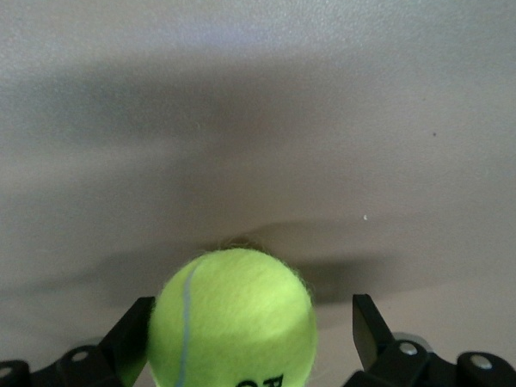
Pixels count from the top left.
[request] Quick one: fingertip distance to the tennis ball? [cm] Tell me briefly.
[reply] Around 5.4 centimetres to the tennis ball.
